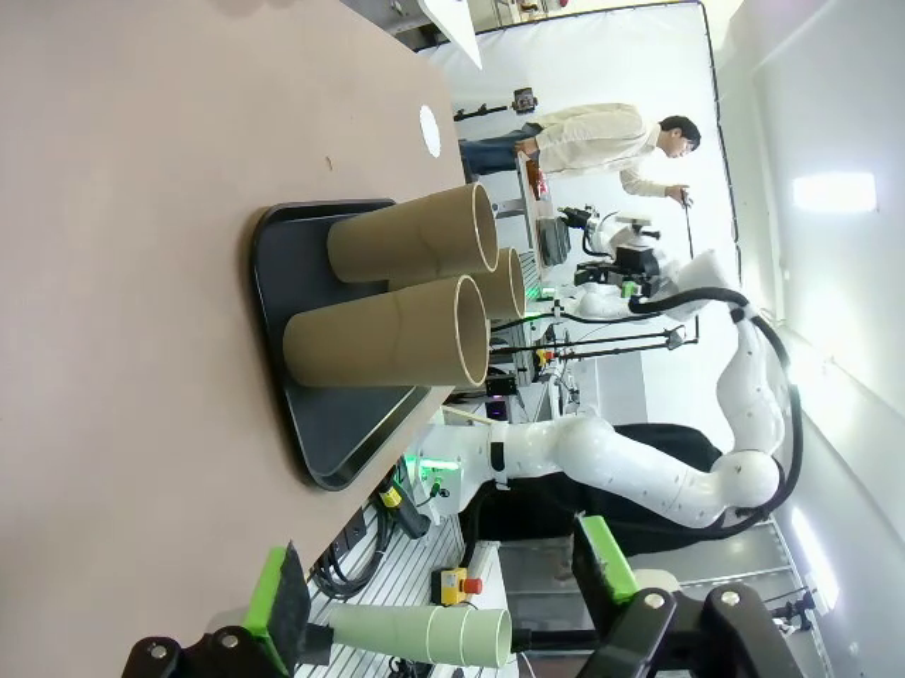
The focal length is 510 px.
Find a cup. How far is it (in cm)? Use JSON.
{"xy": [434, 236], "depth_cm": 45.7}
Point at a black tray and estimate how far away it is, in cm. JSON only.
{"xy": [337, 427], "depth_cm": 48.8}
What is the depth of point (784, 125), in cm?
328.1
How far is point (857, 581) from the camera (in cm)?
258.9
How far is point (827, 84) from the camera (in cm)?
254.0
